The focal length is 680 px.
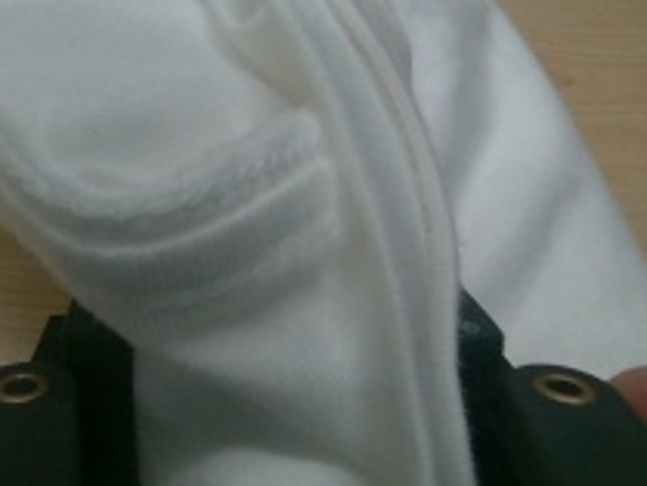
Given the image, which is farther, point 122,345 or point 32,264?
point 32,264

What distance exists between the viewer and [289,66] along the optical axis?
0.279 feet

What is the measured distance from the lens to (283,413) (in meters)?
0.075

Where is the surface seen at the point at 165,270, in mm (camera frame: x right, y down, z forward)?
(-18, 3, 75)

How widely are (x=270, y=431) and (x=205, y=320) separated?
0.014 m

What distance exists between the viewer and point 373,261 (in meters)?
0.081

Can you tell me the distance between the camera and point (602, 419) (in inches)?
2.86

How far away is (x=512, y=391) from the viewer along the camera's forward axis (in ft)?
0.252

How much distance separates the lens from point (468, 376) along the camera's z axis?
0.269ft

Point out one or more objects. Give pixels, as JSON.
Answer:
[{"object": "cloth", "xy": [162, 97]}]

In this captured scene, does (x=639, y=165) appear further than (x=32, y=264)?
Yes

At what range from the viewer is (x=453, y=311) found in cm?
8.4

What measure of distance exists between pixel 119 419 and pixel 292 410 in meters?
0.021

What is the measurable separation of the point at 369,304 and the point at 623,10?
0.225m

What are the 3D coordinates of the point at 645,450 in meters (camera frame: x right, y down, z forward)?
(0.029, 0.019, 0.069)

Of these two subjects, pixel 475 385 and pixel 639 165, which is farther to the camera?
pixel 639 165

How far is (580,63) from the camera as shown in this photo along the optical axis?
24.0 cm
